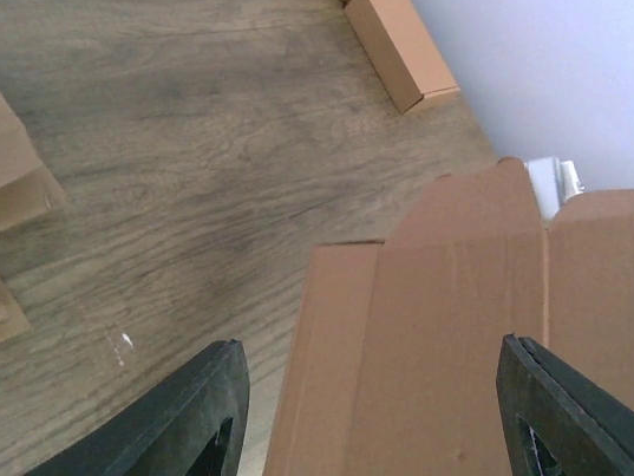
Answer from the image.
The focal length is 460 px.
### camera to the paper box seen at (24, 191) distance pls
Report lengths in meters.
About 0.330 m.

### How far is the cardboard box seen at (406, 315) from the end effector fingertips in meters?
About 0.121 m.

### How far do I shift left or right to line up with the paper box seen at (24, 191) in meters?
0.251 m to the left.

